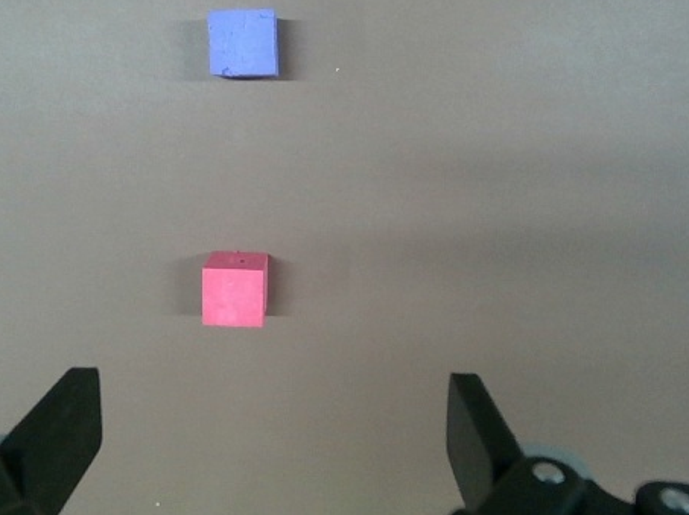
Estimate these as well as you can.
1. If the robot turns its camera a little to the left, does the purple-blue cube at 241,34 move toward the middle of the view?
Yes
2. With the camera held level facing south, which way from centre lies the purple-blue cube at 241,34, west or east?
East
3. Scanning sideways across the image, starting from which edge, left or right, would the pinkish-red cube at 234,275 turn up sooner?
Left
